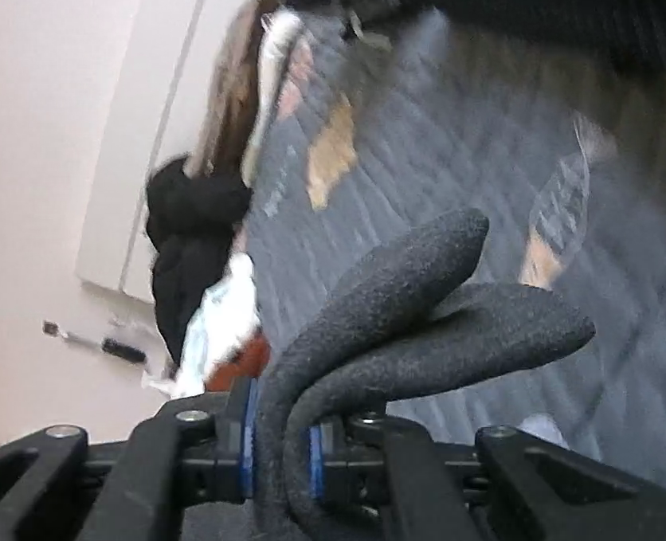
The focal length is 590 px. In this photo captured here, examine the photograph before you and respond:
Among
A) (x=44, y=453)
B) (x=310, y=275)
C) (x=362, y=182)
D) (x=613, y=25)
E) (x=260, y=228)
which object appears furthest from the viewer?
(x=260, y=228)

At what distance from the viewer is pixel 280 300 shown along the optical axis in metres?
1.04

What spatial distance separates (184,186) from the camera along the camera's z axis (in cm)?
154.8

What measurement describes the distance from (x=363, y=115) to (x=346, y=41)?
24.8cm

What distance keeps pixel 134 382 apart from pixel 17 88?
1.21 meters

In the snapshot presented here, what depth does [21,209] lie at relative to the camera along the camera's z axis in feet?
6.06

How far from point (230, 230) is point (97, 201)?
1.891ft

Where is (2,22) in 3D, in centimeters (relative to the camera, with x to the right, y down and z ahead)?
(-103.0, -78.3, 154.1)

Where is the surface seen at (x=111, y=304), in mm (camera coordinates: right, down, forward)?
(-808, 130, 2070)

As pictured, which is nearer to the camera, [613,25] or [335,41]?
[613,25]

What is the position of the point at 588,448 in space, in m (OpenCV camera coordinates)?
(0.146, 0.101, 0.305)

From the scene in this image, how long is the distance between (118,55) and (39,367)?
1.29 m

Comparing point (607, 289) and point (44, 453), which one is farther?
point (607, 289)

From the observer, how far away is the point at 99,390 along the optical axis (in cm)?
224.5

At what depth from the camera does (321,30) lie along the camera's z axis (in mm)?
1190

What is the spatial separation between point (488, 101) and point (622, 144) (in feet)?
0.62

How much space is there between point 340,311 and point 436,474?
0.110 ft

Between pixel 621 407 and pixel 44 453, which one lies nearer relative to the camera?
pixel 44 453

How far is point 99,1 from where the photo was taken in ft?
5.14

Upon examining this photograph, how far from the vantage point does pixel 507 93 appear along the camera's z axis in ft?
1.51

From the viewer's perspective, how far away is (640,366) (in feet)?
0.92

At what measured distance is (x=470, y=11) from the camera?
0.45 meters

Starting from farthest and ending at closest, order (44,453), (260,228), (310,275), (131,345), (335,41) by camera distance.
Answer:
(131,345), (260,228), (335,41), (310,275), (44,453)
